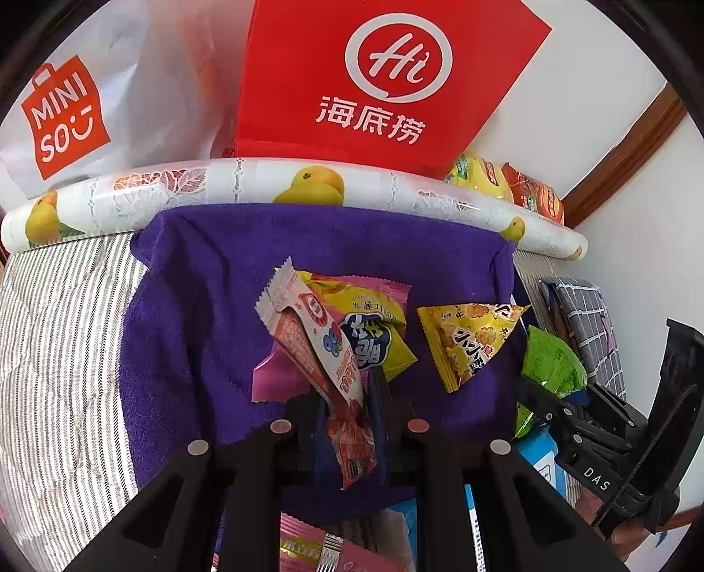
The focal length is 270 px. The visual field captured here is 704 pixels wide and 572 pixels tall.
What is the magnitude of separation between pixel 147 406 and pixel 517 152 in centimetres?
57.0

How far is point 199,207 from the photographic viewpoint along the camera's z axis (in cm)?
16.2

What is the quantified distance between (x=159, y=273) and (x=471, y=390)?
0.798 feet

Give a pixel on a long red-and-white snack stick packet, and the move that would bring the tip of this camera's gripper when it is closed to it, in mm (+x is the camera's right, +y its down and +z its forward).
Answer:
(317, 348), offset (-10, -21, -41)

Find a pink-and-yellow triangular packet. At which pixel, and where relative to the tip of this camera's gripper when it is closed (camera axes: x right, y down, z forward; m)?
(374, 326), offset (0.014, -0.024, 0.007)

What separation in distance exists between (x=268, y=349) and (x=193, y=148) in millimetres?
186

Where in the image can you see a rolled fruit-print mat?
[308,185]

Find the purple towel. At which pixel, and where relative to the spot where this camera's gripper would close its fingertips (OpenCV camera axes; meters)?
[189,317], offset (-0.096, -0.027, 0.016)

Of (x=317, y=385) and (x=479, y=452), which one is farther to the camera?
(x=317, y=385)

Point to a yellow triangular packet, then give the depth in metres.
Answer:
[471, 339], 0.190 metres

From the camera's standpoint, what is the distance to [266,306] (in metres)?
0.08

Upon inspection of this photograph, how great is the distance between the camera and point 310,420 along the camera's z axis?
0.08m

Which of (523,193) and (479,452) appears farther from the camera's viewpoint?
(523,193)

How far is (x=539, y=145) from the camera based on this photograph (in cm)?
33.1

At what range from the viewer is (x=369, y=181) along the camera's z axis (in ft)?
0.65

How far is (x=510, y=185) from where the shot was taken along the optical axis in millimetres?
370

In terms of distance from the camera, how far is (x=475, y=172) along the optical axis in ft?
0.98

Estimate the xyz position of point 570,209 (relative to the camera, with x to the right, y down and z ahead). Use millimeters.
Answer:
(542, -233, 458)

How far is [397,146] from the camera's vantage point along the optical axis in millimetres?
219

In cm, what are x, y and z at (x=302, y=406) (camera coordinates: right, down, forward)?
(-1.5, 3.5, 8.7)

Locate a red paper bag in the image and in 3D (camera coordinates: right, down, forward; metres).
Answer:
[374, 79], at (0.021, -0.173, 0.153)

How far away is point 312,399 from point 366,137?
219 millimetres

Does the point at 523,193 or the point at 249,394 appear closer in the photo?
the point at 249,394
